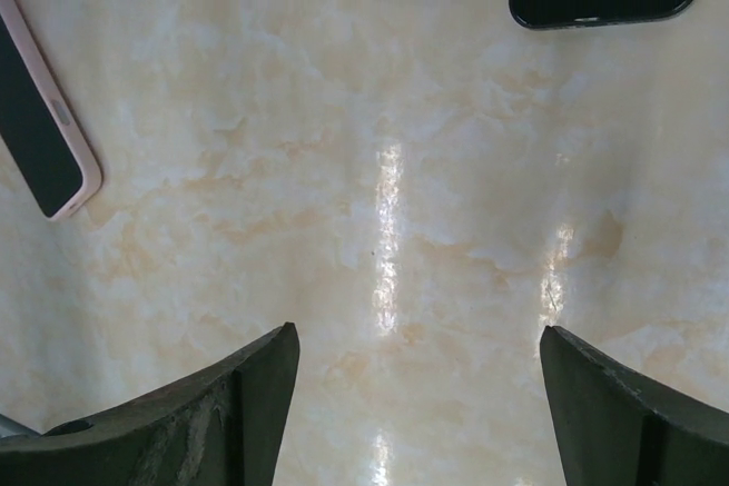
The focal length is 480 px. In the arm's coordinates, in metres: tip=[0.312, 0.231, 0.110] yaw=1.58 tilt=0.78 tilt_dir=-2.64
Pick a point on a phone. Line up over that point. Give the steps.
Phone: pixel (20, 95)
Spot straight below the gripper: (505, 276)
Offset right in the image ≈ -0.344 m
Offset up in the image ≈ 0.099 m
Image right, in the arm's axes = (cos(yaw), sin(yaw)) = (cos(1.58), sin(1.58)) = (-0.009, 1.000)
Image up, in the arm's axes = (-sin(yaw), cos(yaw)) = (-1.000, -0.009)
Move = offset right × image right + offset up × image up = -0.344 × (-0.009, 1.000) + 0.099 × (-1.000, -0.009) = (-0.096, -0.345) m
Goal = tip + move = (0.312, 0.231) + (-0.096, -0.345) = (0.216, -0.114) m
Length of the move = √((-0.096)² + (-0.345)²) = 0.358 m
Lined up to begin with (within 0.02 m)? 0.358 ≥ 0.02, so no
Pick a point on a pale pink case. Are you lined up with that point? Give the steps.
Pale pink case: pixel (56, 105)
Spot straight below the gripper: (505, 276)
Offset right in the image ≈ -0.313 m
Offset up in the image ≈ 0.092 m
Image right, in the arm's axes = (cos(yaw), sin(yaw)) = (cos(1.58), sin(1.58)) = (-0.009, 1.000)
Image up, in the arm's axes = (-sin(yaw), cos(yaw)) = (-1.000, -0.009)
Move = offset right × image right + offset up × image up = -0.313 × (-0.009, 1.000) + 0.092 × (-1.000, -0.009) = (-0.089, -0.314) m
Goal = tip + move = (0.312, 0.231) + (-0.089, -0.314) = (0.223, -0.083) m
Length of the move = √((-0.089)² + (-0.314)²) = 0.326 m
Lined up (within 0.02 m)? 0.326 ≥ 0.02, so no
